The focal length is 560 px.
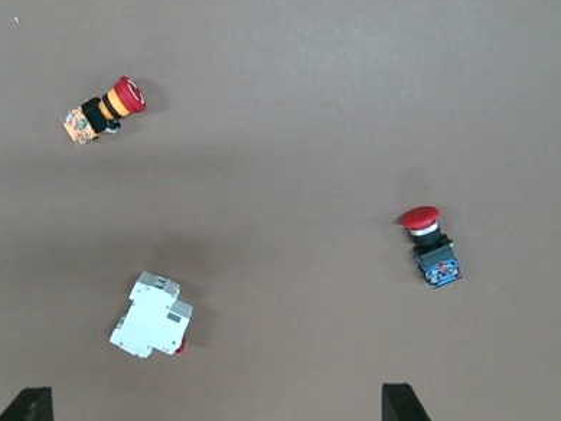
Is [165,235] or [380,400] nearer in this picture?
[165,235]

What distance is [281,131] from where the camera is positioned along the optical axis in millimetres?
563

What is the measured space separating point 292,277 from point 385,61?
0.790ft

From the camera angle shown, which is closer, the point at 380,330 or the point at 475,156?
the point at 475,156

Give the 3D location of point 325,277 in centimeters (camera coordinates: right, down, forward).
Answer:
(4.7, 7.1, 59.7)

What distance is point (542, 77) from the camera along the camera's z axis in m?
0.559

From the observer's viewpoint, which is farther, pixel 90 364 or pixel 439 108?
pixel 90 364

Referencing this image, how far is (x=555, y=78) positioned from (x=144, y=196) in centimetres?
43.0

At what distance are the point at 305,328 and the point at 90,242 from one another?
246mm

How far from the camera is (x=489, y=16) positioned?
0.545 metres

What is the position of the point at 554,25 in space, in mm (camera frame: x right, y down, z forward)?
(267, -181, 549)

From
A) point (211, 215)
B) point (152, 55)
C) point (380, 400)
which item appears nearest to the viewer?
point (152, 55)

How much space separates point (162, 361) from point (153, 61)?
1.052 ft

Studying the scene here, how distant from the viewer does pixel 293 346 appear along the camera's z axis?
24.10 inches

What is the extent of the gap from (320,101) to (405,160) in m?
0.106

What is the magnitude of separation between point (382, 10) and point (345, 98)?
0.091 m

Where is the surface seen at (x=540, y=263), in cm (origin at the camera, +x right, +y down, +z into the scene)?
(27.2, 5.5, 59.9)

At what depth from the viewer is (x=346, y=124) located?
1.849 ft

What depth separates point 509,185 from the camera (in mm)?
581

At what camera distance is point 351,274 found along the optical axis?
59.7cm

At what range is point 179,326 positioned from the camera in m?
0.567

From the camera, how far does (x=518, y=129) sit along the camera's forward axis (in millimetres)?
569

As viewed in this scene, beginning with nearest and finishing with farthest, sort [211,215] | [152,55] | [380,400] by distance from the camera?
[152,55] < [211,215] < [380,400]
